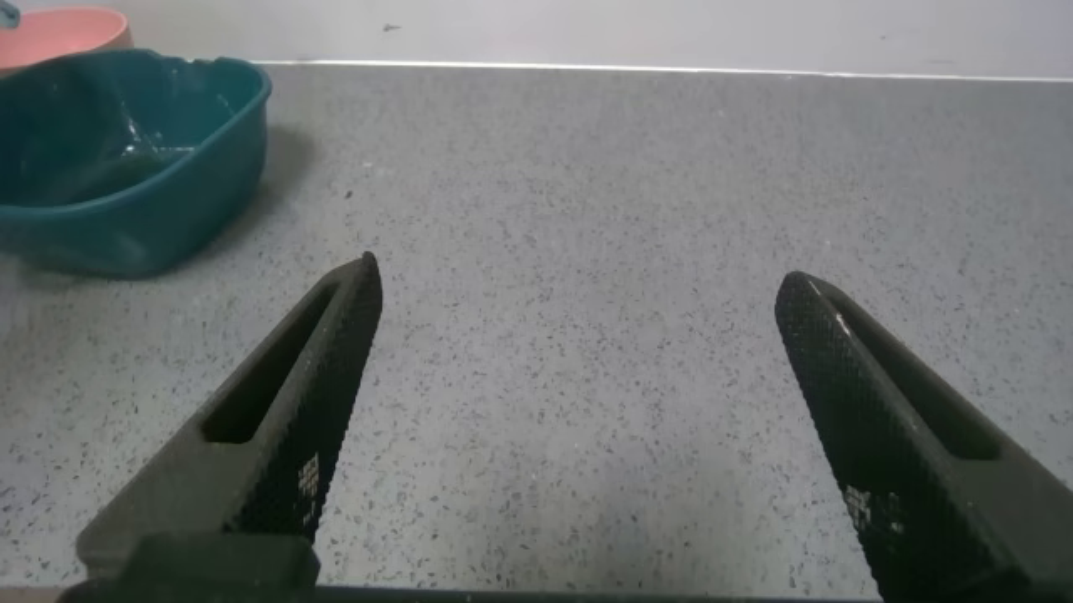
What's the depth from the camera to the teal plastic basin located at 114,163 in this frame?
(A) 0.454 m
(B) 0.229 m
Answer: (A)
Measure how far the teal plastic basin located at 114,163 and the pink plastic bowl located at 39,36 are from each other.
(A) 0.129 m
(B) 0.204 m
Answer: (B)
